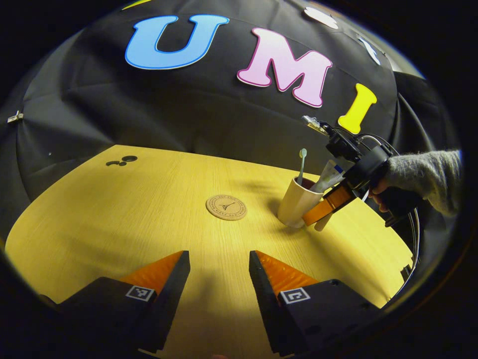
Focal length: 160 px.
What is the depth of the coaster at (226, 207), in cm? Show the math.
True size ≈ 8.9 cm
Opposite edges: (207, 200), (245, 214)
Size in the image = √((245 - 207)² + (214 - 200)²) = 40 px
Distance from the camera = focal length · true size / size in the image = 160 · 8.9 / 40 = 35.6 cm
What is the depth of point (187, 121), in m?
0.516
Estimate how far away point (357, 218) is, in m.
0.393
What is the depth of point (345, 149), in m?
0.216
